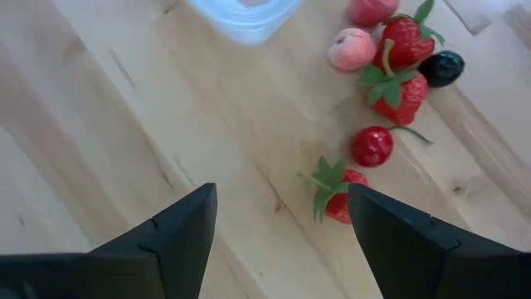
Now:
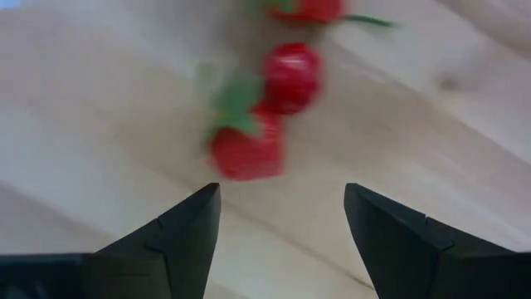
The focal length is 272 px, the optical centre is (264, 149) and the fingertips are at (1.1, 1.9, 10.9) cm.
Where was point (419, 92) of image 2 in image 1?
[440, 189]
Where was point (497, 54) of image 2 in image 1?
[488, 183]
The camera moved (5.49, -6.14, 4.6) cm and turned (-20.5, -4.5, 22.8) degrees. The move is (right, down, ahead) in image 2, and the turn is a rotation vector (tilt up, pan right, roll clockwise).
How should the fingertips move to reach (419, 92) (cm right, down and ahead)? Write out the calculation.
Same point in image 1: (440, 189)
Lens distortion: small
Corrected for the turn = (440, 189) rotated by (20.5, 4.5, -22.8) degrees = (465, 7)
Shift in y = 7 - 92 = -85 px
Pixels from centre = 7 - 149 = -142 px
Depth = (focal length × move down - pixels from centre × move ahead) / shift = (272 × (-6.14) - (-142) × 4.6) / (-85) = (-1670.08 - (-653.2)) / (-85) = -1016.88 / (-85) = 12.0 cm
Right of the camera = (x - centre x) × depth / focal length = (419 - 264) × 12.0 / 272 = 6.8 cm
Down from the camera = (y - centre y) × depth / focal length = (92 - 149) × 12.0 / 272 = -2.5 cm
From the fingertips = (right, down, depth) - fingertips = (6.8, -2.5, 12.0) - (1.1, 1.9, 10.9) = (5.7, -4.4, 1.1) cm
Between the fingers? no
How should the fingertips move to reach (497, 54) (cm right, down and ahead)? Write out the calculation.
Same point in image 1: (488, 183)
Lens distortion: small
Corrected for the turn = (488, 183) rotated by (20.5, 4.5, -22.8) degrees = (522, -25)
Shift in y = -25 - 54 = -79 px
Pixels from centre = -25 - 149 = -174 px
Depth = (focal length × move down - pixels from centre × move ahead) / shift = (272 × (-6.14) - (-174) × 4.6) / (-79) = (-1670.08 - (-800.4)) / (-79) = -869.68 / (-79) = 11.0 cm
Right of the camera ≈ 9.6 cm
Down from the camera ≈ -3.9 cm
From the fingertips = (right, down, depth) - fingertips = (9.6, -3.9, 11.0) - (1.1, 1.9, 10.9) = (8.5, -5.8, 0.1) cm
Between the fingers? no
